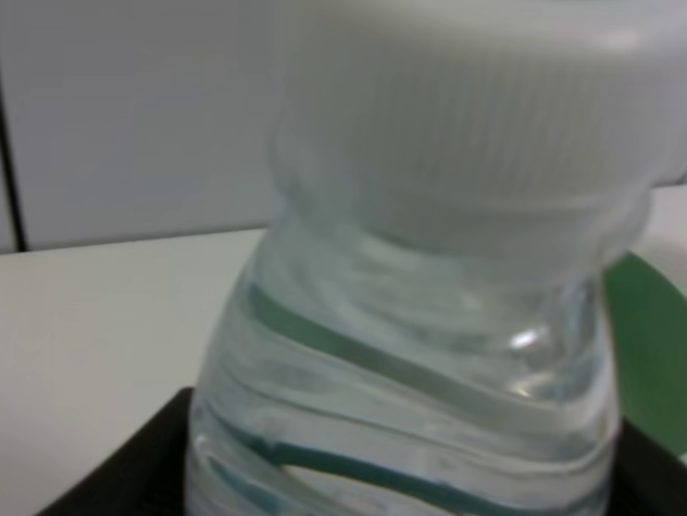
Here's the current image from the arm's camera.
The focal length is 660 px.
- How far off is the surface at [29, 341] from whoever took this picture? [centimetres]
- approx. 25.9 centimetres
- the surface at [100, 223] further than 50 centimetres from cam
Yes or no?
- no
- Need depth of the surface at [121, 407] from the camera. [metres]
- approx. 0.251 metres
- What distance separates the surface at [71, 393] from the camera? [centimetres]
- approx. 24.9 centimetres
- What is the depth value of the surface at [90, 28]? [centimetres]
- approx. 23.4 centimetres
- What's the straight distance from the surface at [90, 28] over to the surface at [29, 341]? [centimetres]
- approx. 12.0 centimetres
